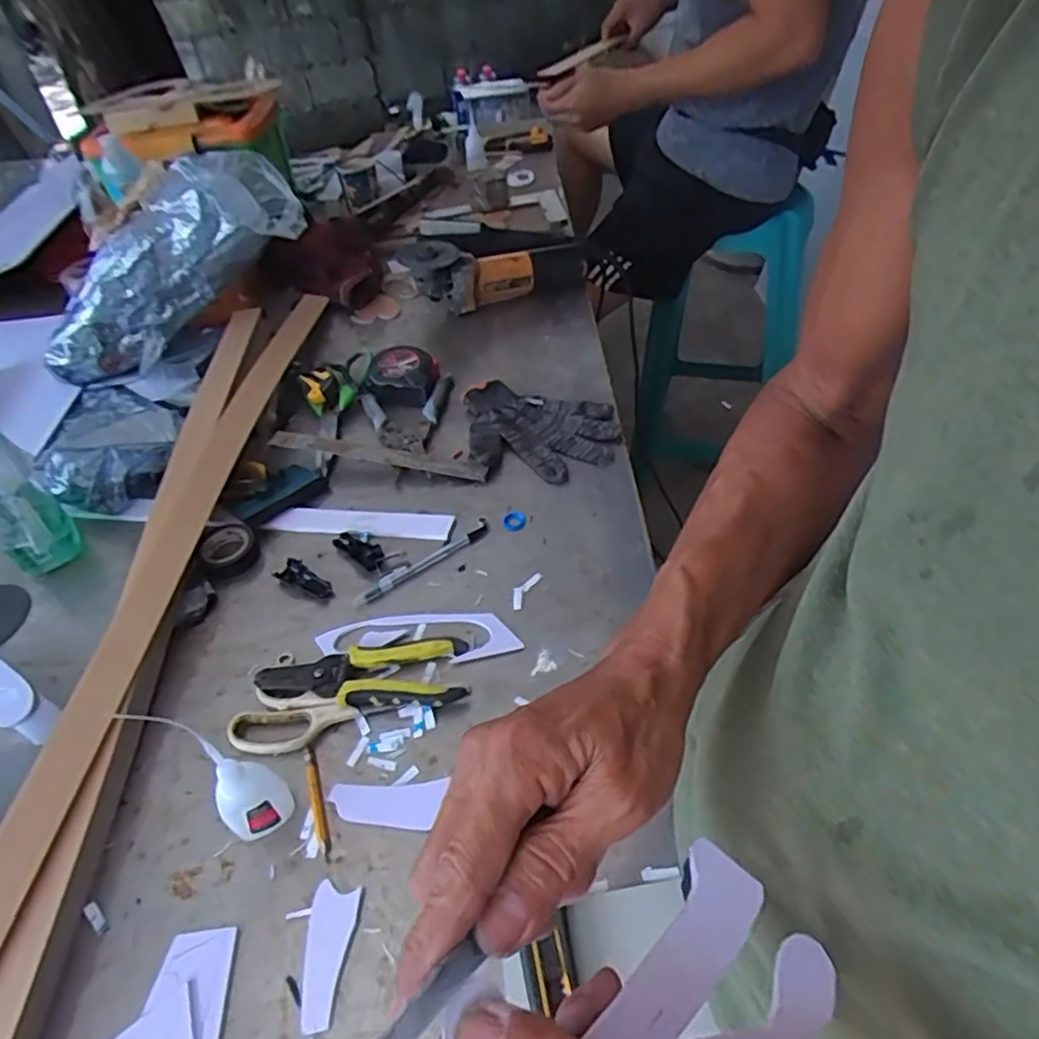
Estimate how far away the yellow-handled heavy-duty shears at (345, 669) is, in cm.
57.6
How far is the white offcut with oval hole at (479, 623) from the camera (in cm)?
60.8
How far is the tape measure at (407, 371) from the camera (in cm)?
87.2
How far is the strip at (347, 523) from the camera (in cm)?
71.7
